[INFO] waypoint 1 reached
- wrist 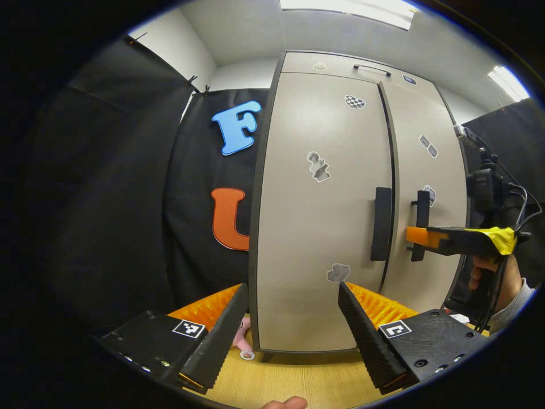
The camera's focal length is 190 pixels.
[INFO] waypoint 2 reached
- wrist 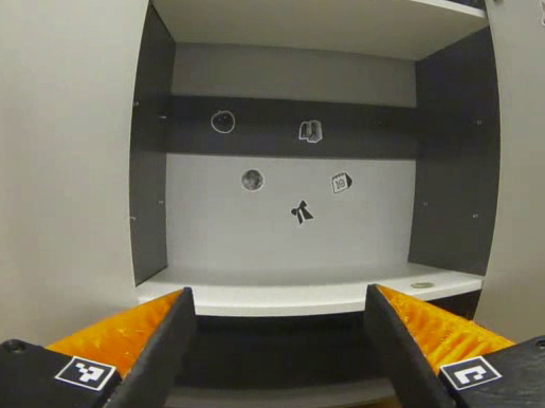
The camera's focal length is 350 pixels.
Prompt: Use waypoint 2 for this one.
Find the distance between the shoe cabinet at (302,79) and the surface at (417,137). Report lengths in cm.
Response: Straight line: 21.8 cm.

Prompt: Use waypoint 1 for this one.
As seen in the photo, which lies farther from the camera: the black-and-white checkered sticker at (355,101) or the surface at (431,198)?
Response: Farther: the black-and-white checkered sticker at (355,101)

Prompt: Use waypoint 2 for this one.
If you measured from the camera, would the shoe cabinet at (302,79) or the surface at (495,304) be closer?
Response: Pretty sure it's the surface at (495,304).

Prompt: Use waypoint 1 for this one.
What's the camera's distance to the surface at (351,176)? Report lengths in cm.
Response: It's roughly 16.7 cm from the lens.

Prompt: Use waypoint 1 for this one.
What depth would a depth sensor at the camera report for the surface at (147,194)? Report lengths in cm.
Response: The camera is 45.4 cm from the surface at (147,194).

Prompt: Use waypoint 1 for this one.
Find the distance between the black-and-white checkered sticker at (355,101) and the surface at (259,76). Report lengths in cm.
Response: Around 61.7 cm.

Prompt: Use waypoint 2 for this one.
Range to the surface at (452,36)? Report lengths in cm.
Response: It's 34.4 cm away.

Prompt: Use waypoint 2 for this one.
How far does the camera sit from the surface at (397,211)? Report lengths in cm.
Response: Somewhere near 54.8 cm.

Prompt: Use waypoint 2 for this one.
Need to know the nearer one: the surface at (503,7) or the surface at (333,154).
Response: The surface at (503,7) is nearer the lens.

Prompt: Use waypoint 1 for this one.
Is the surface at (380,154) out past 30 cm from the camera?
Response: no

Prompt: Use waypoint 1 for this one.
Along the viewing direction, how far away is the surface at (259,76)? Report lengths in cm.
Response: Roughly 56.7 cm from the viewpoint.

